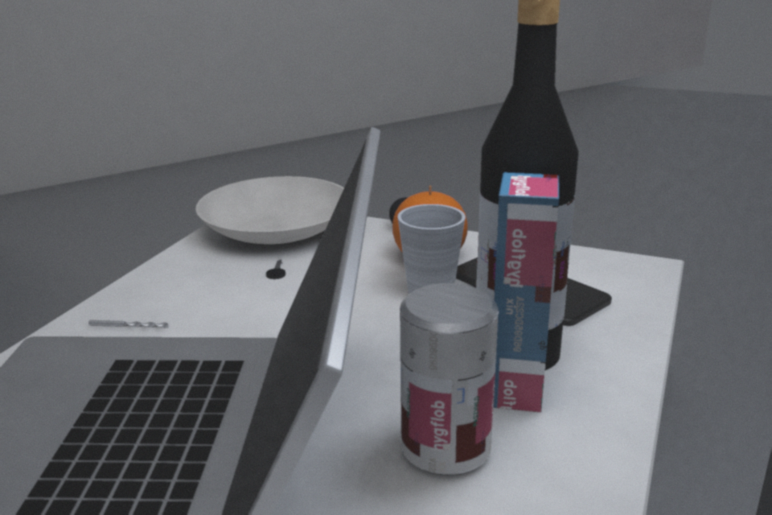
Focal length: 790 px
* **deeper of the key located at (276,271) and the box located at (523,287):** The key
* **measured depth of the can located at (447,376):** 51.4 cm
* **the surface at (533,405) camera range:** 61.6 cm
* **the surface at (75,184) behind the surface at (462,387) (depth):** 287.6 cm
